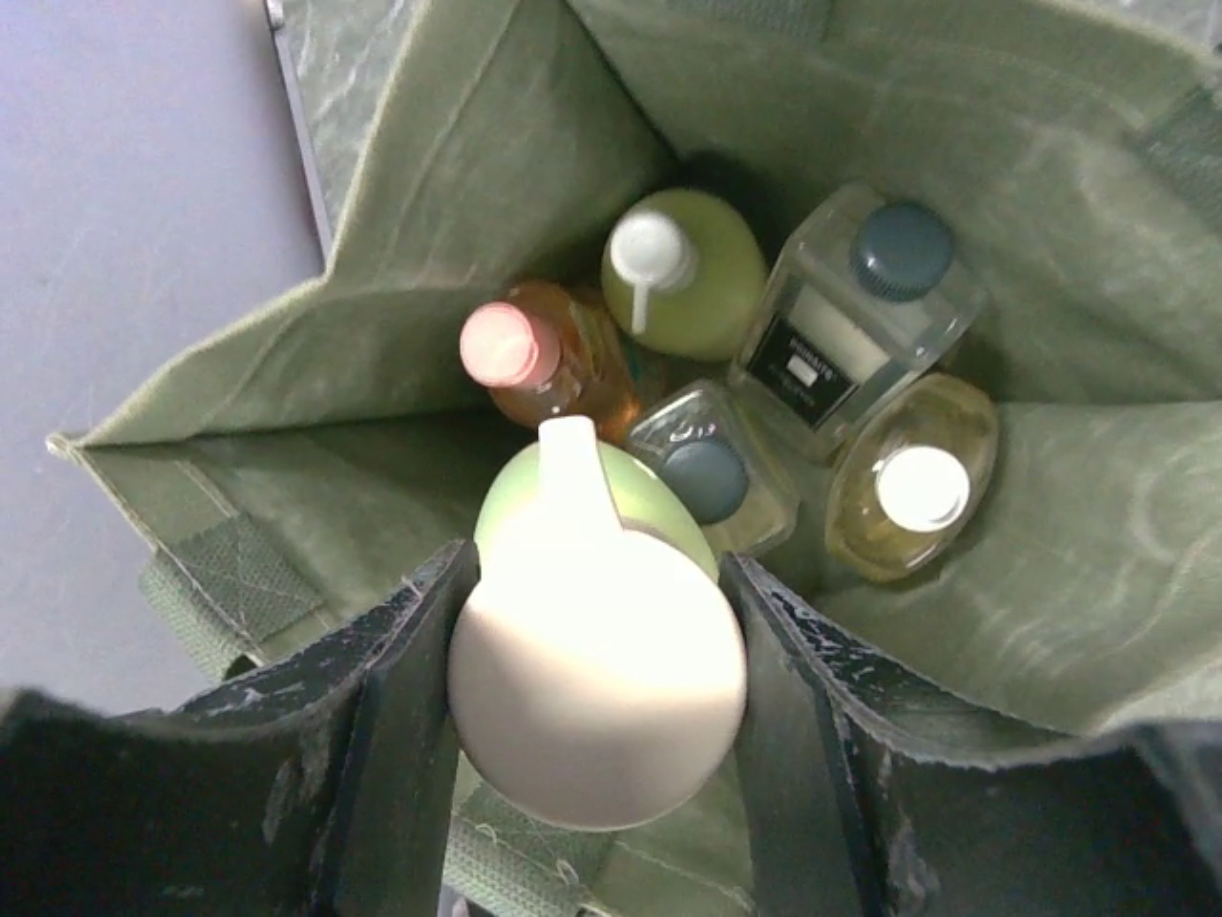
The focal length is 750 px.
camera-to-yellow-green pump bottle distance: 12.4 in
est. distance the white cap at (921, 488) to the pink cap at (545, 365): 5.9 in
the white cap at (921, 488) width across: 1.2 in
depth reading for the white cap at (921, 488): 10.4 in
